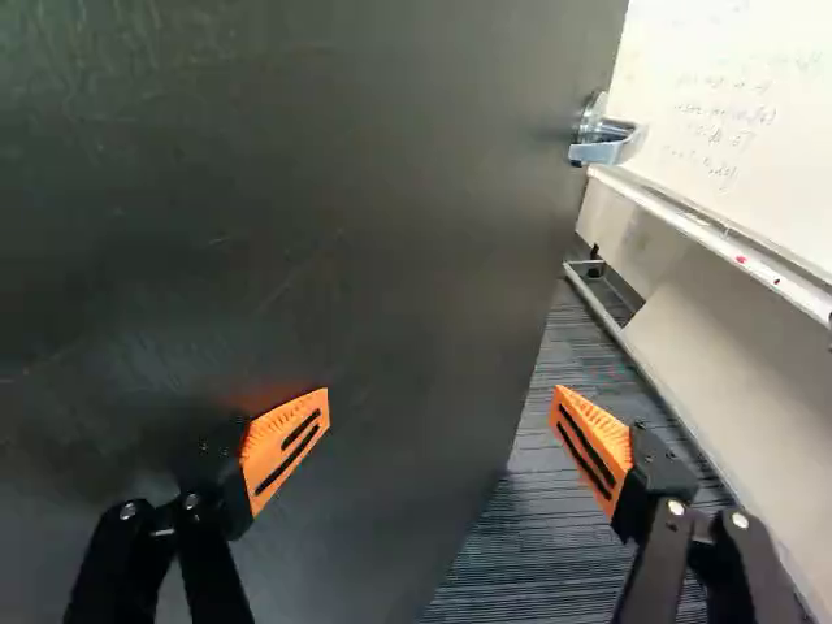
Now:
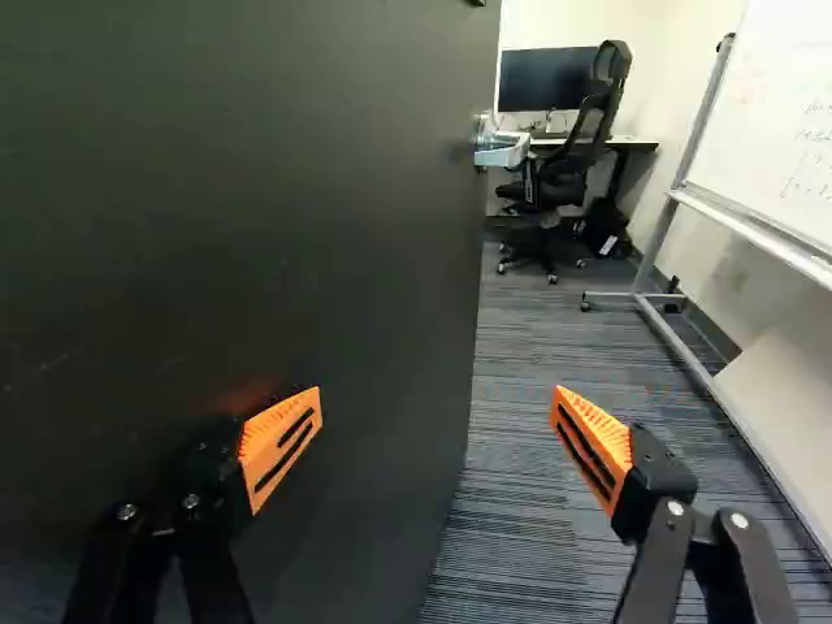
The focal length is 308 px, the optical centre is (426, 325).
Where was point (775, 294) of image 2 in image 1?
[669, 252]
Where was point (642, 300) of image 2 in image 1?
[568, 268]
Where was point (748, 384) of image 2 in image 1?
[649, 331]
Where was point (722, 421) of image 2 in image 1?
[629, 365]
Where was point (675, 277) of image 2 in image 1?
[595, 245]
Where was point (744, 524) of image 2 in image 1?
on the gripper
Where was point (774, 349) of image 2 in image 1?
[668, 298]
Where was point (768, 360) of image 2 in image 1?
[662, 308]
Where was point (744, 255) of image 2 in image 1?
[645, 222]
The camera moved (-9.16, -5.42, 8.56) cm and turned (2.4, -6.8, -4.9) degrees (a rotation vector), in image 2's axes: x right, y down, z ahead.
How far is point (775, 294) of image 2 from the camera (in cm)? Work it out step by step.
In image 1: (669, 252)
Lens distortion: too large to triangulate
Depth by eye ≈ 120.8 cm
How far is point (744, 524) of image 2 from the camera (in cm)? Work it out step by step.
In image 1: it moves with the camera, so can't triangulate
Depth by eye ≈ 9.4 cm
